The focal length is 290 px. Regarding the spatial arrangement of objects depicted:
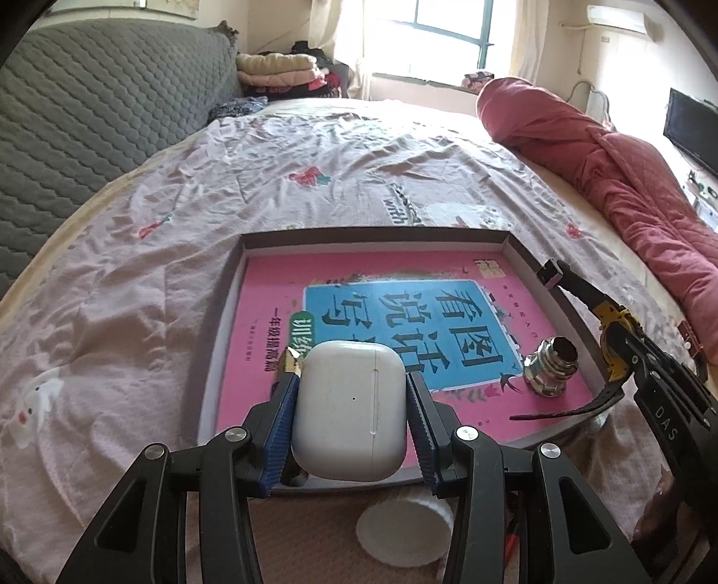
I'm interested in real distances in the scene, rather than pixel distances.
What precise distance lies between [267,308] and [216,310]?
4.6 cm

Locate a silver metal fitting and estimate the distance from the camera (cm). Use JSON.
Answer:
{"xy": [551, 370], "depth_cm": 16.8}

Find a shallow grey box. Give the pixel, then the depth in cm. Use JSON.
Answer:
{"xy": [378, 234], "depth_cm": 28.7}

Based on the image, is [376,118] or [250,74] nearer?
[376,118]

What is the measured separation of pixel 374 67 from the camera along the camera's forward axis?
82.35 inches

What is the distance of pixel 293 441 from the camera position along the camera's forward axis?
0.09 metres

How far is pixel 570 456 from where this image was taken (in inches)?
5.56

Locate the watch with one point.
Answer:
(613,322)

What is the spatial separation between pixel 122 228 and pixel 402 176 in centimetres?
47.6

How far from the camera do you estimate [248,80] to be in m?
1.30

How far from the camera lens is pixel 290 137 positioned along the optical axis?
1.987 feet

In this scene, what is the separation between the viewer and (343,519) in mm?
119

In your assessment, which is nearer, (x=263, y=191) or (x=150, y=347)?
(x=150, y=347)

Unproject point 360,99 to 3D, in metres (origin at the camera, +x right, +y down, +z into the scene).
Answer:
(0.018, -1.768, 2.186)

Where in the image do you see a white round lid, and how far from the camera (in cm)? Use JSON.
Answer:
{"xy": [401, 530], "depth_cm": 10.6}

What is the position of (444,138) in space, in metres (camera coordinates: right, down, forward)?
(0.229, -0.414, 0.664)

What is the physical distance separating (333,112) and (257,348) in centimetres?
109.5

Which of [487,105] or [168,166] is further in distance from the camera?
[487,105]

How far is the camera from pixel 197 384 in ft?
0.50

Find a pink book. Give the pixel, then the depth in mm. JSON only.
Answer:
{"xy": [276, 322], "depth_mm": 222}

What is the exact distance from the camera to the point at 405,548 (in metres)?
0.10

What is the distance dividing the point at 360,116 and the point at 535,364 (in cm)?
97.5
